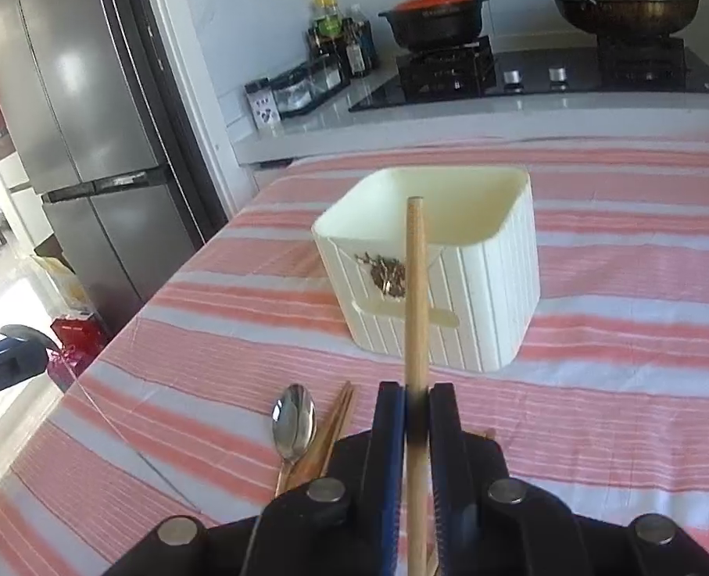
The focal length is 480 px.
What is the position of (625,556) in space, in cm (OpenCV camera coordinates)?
(4.1, 4.3, 5.8)

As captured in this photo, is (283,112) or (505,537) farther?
(283,112)

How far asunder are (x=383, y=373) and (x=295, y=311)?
0.153m

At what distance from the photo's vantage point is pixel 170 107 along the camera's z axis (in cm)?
90.8

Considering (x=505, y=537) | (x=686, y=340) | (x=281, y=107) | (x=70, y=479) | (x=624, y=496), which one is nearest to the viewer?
(x=505, y=537)

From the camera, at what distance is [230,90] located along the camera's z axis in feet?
3.203

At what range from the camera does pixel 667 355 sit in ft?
1.067

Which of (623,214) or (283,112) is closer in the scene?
(623,214)

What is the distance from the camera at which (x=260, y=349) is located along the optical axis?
492 millimetres

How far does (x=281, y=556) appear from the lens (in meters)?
0.064

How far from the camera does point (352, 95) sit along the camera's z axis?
1.083m

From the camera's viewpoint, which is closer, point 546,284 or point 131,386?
point 546,284

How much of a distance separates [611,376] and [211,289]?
482mm

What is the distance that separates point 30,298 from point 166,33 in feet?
11.629

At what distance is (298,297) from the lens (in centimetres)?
54.5

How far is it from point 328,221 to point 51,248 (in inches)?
76.15

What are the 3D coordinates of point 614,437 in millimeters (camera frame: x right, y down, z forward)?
(180, 109, 293)

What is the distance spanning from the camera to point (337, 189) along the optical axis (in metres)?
0.762

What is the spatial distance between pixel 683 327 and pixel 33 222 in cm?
290.1

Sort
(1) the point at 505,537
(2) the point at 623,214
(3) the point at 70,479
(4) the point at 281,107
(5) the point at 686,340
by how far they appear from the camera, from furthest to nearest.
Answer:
(4) the point at 281,107
(2) the point at 623,214
(3) the point at 70,479
(5) the point at 686,340
(1) the point at 505,537

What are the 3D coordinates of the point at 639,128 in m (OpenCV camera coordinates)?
(0.444, -0.251, 0.628)

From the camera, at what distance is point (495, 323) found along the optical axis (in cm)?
35.1

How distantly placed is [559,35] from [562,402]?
3.680ft
